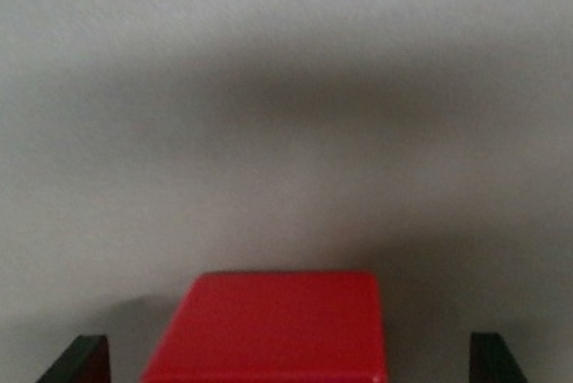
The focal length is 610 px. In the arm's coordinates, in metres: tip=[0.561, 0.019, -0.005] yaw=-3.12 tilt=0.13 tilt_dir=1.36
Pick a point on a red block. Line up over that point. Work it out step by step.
Red block: pixel (265, 371)
Spot straight below the gripper: (290, 348)
Gap right in the picture ~ -0.001 m
Gap up in the picture ~ 0.020 m, after correcting for the viewing angle (in raw pixels, the point is below the landing spot)
Picture right, in the arm's axes = (cos(yaw), sin(yaw)) = (cos(-3.12), sin(-3.12)) = (-1.000, -0.022)
Picture up, in the arm's axes = (-sin(yaw), cos(yaw)) = (0.022, -1.000)
Move = gap right * picture right + gap up * picture up = -0.001 * (-1.000, -0.022) + 0.020 * (0.022, -1.000) = (0.001, -0.020) m
Goal = tip + move = (0.561, 0.019) + (0.001, -0.020) = (0.562, -0.001) m
Length of the move = sqrt(0.001**2 + (-0.020)**2) = 0.02002 m
Lined up before the move (within 0.02 m)? 0.02002 >= 0.02, so no
